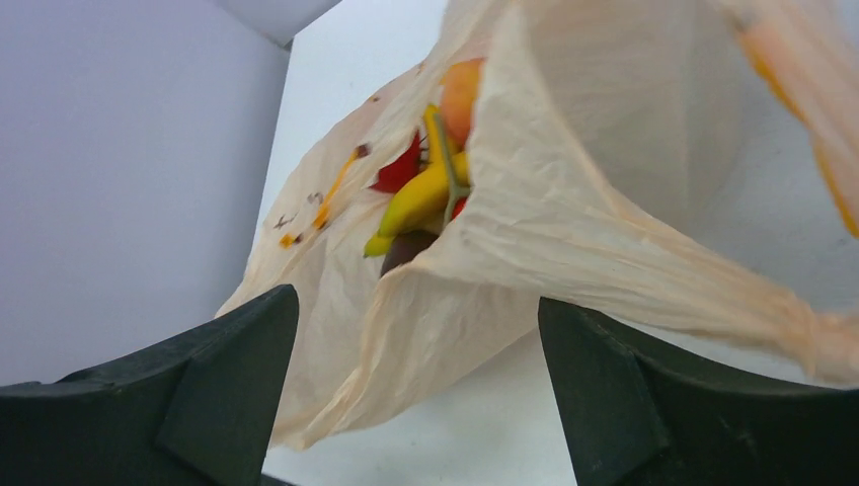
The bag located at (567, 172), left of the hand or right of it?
Right, as far as I can tell.
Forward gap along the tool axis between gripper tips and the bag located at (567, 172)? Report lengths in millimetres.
It's 14mm.
